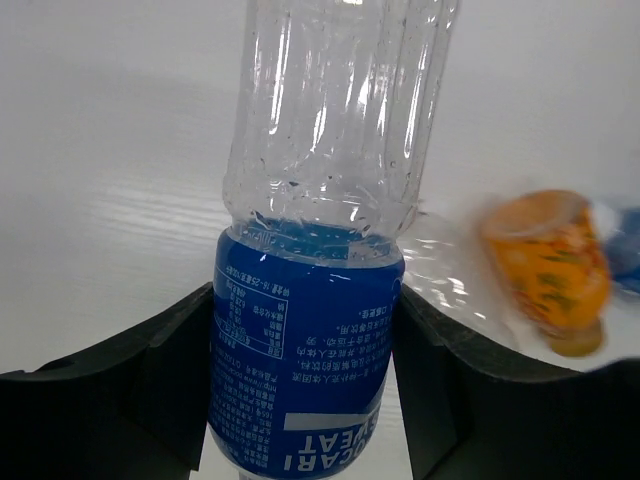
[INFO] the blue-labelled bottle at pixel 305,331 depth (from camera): 104 millimeters.
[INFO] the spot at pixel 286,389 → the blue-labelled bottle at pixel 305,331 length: 18 millimeters.
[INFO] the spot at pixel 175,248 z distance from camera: 257 millimeters.
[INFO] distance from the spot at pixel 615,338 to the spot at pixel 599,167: 144 millimeters.
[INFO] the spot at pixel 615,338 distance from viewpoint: 325 millimeters.
